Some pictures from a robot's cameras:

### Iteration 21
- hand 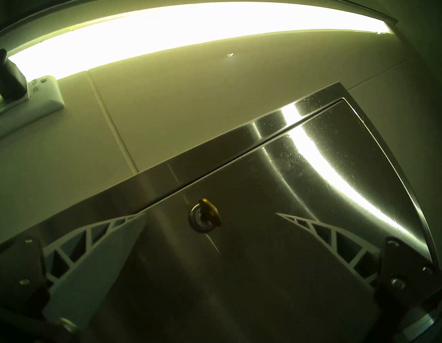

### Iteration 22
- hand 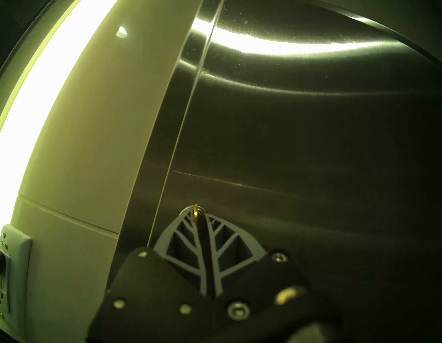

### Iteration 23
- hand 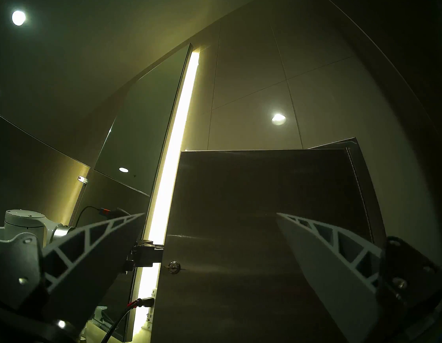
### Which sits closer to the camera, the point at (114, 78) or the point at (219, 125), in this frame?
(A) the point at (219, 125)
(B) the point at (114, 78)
(A) the point at (219, 125)

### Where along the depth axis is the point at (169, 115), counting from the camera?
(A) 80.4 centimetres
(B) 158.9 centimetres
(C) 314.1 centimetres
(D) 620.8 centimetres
(A) 80.4 centimetres

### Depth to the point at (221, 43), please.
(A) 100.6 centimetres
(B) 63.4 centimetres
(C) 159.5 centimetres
(A) 100.6 centimetres

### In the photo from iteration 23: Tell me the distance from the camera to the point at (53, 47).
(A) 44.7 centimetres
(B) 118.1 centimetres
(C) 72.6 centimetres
(B) 118.1 centimetres

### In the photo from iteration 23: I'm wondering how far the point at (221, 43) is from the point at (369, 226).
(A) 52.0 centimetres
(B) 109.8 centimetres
(B) 109.8 centimetres

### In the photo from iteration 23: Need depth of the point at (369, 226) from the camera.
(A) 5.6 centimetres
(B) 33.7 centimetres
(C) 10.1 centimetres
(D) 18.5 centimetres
(B) 33.7 centimetres

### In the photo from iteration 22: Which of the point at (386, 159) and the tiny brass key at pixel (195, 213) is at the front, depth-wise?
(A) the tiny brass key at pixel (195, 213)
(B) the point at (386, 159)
(A) the tiny brass key at pixel (195, 213)

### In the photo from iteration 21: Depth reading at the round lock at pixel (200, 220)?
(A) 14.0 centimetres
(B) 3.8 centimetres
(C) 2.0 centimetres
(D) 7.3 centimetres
(A) 14.0 centimetres

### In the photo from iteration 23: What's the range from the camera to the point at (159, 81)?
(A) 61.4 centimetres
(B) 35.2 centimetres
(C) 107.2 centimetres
(C) 107.2 centimetres

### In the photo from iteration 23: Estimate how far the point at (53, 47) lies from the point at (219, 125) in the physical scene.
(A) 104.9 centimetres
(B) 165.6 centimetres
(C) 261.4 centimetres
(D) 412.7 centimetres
(B) 165.6 centimetres

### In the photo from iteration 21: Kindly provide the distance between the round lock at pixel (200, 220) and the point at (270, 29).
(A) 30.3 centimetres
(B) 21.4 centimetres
(A) 30.3 centimetres

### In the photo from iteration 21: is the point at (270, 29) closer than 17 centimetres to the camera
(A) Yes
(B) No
(B) No

